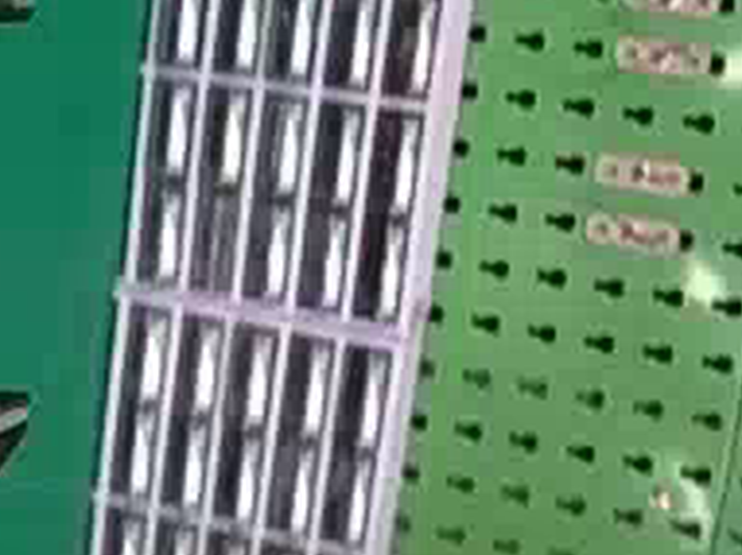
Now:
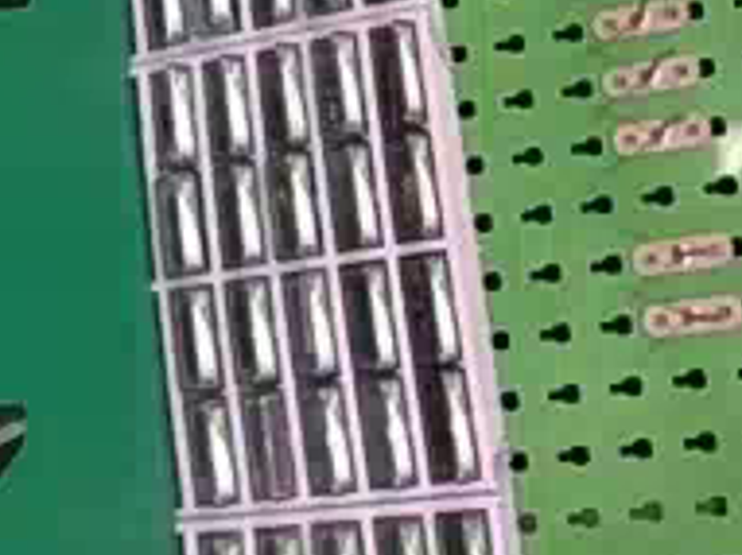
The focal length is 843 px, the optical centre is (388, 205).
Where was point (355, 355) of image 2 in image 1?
[314, 185]
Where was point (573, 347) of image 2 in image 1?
[515, 229]
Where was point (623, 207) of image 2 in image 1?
[603, 115]
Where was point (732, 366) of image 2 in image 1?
[650, 286]
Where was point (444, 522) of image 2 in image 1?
[353, 354]
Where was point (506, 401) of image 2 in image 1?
[441, 259]
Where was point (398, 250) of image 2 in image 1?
[380, 102]
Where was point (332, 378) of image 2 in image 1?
[288, 200]
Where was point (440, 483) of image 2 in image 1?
[360, 318]
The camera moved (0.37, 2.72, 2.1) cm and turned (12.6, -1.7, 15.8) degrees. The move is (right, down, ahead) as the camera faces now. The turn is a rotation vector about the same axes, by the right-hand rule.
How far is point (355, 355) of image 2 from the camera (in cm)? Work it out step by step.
In image 1: (314, 185)
Lens distortion: small
With the camera's turn undone = (314, 185) rotated by (-12.6, 1.7, -15.8) degrees = (361, 388)
Shift in y = 388 - 355 = 33 px
Pixels from centre = 388 - 205 = 183 px
Depth = (focal length · move down - pixels from centre · move ahead) / shift = (843 · 2.72 - 183 · 2.1) / 33 = (2292.96 - 384.3) / 33 = 1908.66 / 33 = 57.8 cm
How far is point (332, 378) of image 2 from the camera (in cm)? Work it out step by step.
In image 1: (288, 200)
Lens distortion: small
With the camera's turn undone = (288, 200) rotated by (-12.6, 1.7, -15.8) degrees = (339, 411)
Shift in y = 411 - 378 = 33 px
Pixels from centre = 411 - 205 = 206 px
Depth = (focal length · move down - pixels from centre · move ahead) / shift = (843 · 2.72 - 206 · 2.1) / 33 = (2292.96 - 432.6) / 33 = 1860.36 / 33 = 56.4 cm
